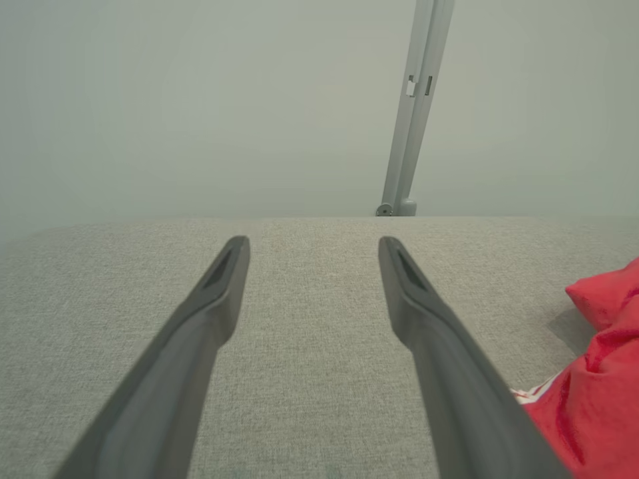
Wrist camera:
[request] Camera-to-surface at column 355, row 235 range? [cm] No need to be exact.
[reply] 36 centimetres.
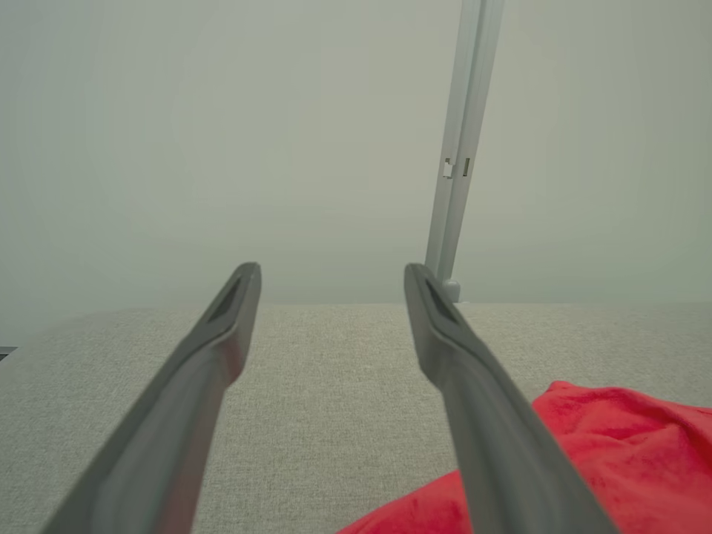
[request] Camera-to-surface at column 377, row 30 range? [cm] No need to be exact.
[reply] 57 centimetres.
